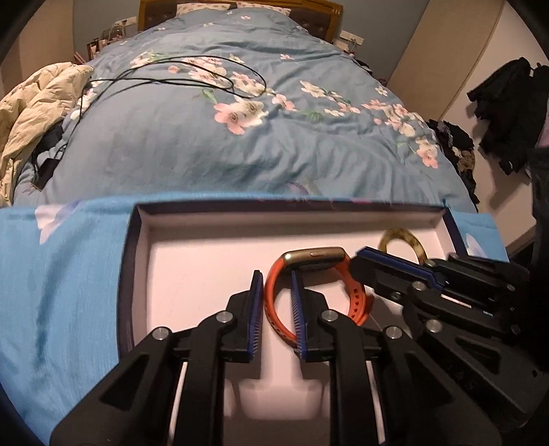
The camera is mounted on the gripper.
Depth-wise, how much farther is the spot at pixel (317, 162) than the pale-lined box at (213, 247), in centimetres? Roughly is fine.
21 centimeters
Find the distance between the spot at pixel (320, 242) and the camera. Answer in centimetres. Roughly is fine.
16 centimeters
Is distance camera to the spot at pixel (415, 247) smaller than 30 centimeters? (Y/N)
Y
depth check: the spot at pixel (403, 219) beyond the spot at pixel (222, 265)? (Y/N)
Y
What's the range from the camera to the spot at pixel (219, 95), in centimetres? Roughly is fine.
34 centimeters
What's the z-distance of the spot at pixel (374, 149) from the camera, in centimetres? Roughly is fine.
46 centimeters
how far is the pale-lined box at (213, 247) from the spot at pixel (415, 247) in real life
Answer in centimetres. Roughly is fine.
18 centimeters
